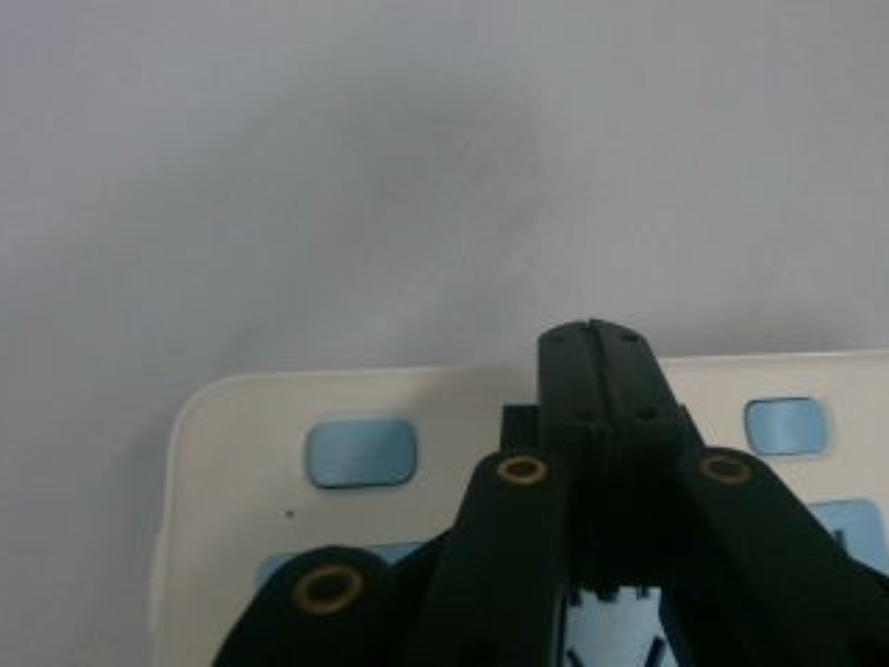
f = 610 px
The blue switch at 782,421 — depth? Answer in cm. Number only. 13
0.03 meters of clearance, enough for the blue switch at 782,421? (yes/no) yes
